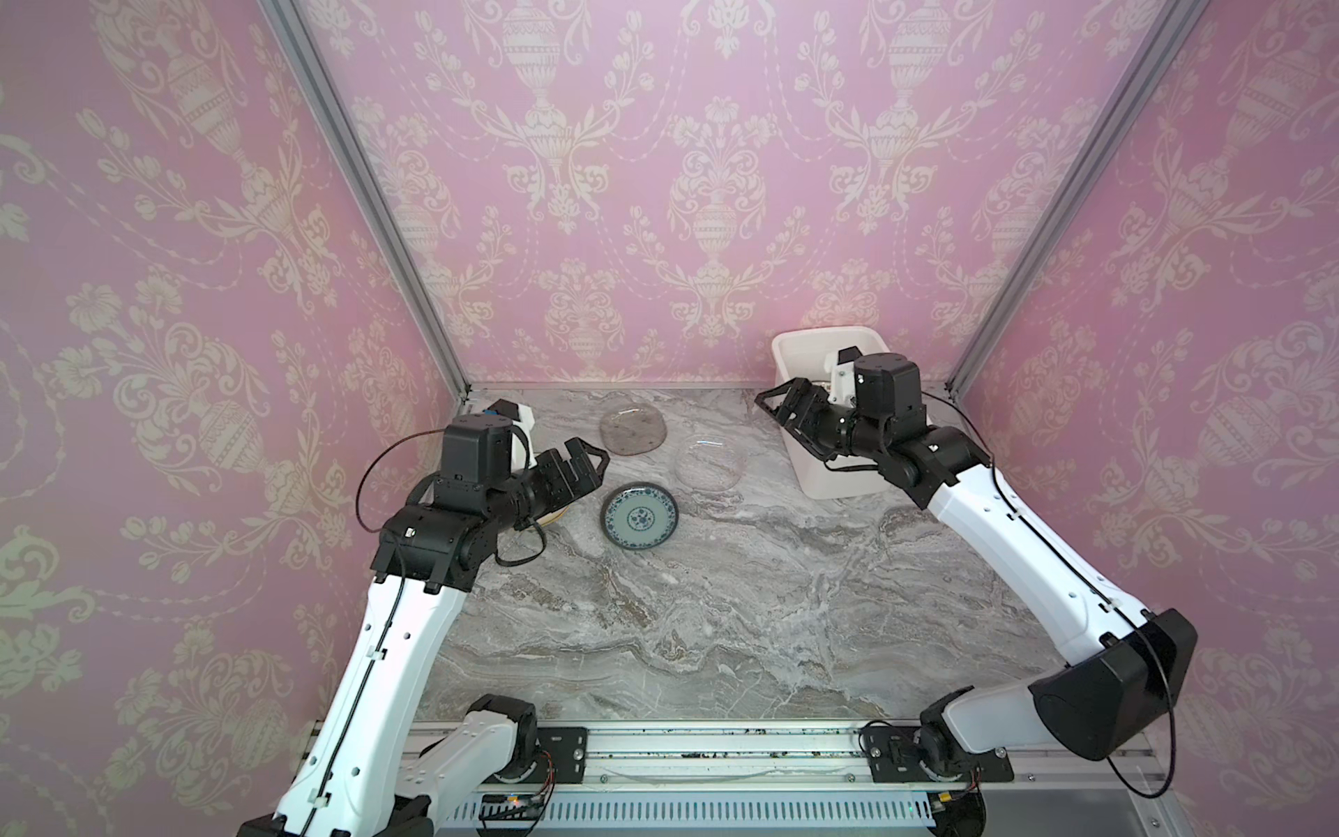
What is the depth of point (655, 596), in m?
0.914
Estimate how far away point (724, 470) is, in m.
1.085
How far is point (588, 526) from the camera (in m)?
1.001
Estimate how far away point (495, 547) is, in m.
0.499
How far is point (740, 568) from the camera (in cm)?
94.7
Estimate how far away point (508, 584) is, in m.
0.928
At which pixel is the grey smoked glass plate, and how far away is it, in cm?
(630, 428), 115.8 cm
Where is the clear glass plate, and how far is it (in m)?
(707, 466), 1.092 m
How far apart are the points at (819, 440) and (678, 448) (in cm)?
48.0
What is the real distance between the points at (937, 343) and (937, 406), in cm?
14.6
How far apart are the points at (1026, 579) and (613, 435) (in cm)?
82.7
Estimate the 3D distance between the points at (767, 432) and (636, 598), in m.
0.467
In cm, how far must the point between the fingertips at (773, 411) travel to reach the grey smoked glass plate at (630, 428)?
46.7
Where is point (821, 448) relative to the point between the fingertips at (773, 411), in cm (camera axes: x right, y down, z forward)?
5.1, 5.3, -7.3
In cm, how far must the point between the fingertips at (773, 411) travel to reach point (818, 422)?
10.8
